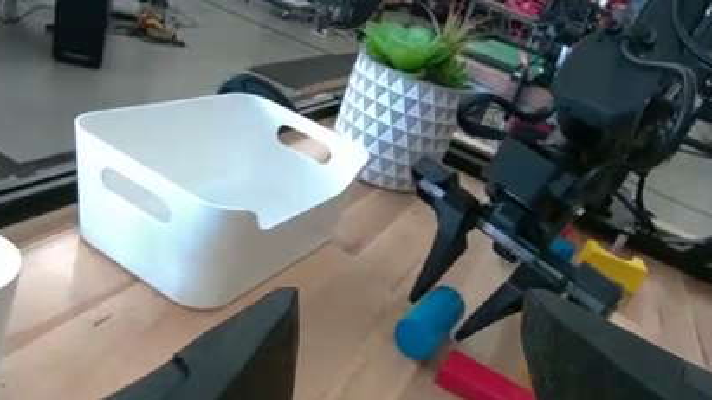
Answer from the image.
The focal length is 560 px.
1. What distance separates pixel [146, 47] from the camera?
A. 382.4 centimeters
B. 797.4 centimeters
A.
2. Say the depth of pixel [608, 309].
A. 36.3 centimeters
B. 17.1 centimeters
A.
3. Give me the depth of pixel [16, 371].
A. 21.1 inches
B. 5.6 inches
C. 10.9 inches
C.
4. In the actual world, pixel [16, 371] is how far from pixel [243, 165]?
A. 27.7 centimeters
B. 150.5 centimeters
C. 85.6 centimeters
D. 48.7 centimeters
A.
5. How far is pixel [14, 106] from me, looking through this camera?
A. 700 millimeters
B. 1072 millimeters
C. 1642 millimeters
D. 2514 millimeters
D.
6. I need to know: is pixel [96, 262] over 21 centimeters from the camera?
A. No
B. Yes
B.
